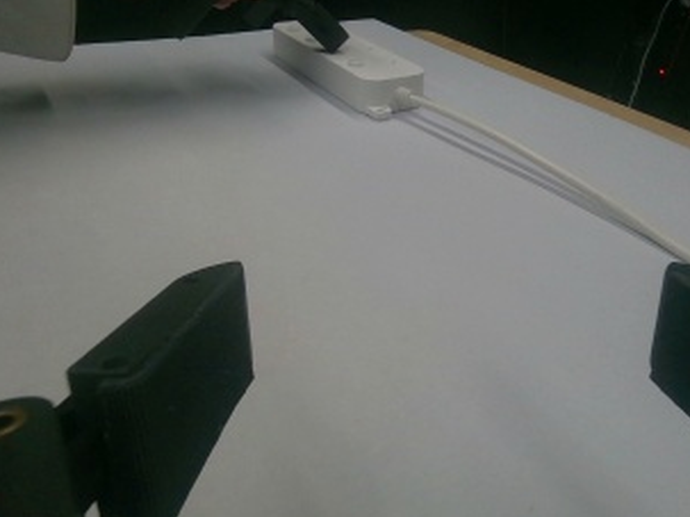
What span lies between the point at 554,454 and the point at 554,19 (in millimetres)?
1938

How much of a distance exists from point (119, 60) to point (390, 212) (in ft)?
1.190

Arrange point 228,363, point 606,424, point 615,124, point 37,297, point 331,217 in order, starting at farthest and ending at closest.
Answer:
point 615,124 > point 331,217 > point 37,297 > point 606,424 > point 228,363

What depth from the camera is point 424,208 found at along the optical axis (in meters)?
0.307

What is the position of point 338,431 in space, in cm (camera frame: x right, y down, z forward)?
(-0.2, 6.4, 18.5)

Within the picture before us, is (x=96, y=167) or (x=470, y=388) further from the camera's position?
(x=96, y=167)

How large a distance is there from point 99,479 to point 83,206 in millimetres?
273

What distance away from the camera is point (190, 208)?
0.991 ft

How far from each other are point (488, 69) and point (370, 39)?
0.167 metres

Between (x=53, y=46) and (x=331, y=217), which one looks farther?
(x=53, y=46)

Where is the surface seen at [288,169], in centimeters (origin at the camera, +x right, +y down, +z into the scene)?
(-3.8, -6.1, 34.4)

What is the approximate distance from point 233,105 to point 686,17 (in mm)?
1733

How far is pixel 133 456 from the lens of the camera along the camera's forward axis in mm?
63

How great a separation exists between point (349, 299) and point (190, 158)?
7.02 inches

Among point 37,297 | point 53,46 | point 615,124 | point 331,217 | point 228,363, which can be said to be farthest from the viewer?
point 615,124

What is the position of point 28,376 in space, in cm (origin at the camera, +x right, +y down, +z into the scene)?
(-12.2, 4.6, 20.5)

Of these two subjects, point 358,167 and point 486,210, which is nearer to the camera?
point 486,210

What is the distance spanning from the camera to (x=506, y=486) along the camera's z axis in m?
0.167

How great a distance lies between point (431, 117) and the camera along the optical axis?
42.2 cm

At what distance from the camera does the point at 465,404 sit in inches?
7.61

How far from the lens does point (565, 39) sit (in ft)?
5.739

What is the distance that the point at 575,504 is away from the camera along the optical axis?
16.1 cm

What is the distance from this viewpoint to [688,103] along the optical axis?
1529mm
